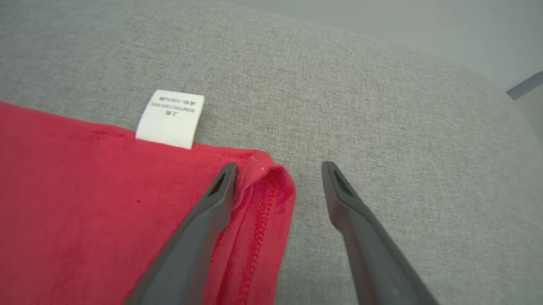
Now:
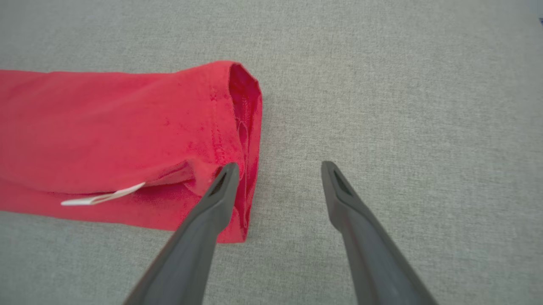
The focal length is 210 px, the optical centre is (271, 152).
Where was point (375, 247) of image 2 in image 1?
on the gripper
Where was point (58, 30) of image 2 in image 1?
out of view
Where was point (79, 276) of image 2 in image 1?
out of view
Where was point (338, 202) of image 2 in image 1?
on the gripper
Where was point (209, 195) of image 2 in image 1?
on the gripper
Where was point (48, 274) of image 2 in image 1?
out of view
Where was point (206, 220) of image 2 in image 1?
on the gripper
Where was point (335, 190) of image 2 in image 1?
on the gripper
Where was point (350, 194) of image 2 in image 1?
on the gripper
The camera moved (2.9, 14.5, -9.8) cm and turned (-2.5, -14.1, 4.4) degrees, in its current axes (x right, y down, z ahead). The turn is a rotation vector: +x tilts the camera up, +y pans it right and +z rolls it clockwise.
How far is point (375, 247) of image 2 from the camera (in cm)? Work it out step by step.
Same point in image 1: it moves with the camera, so can't triangulate
Depth ≈ 6.4 cm
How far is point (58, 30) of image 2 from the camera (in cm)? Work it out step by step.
Same point in image 1: out of view, so can't triangulate
Depth ≈ 23.9 cm
